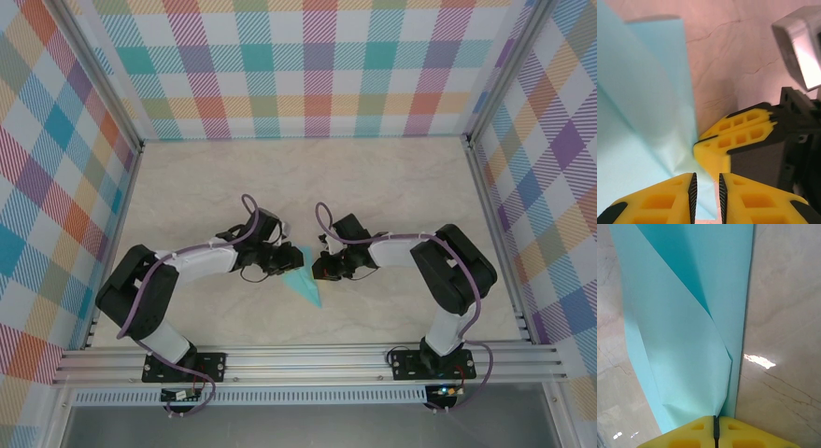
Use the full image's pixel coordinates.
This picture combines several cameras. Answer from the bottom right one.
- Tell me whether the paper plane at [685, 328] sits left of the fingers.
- Yes
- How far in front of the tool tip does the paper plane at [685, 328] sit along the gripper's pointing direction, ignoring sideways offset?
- 20 millimeters
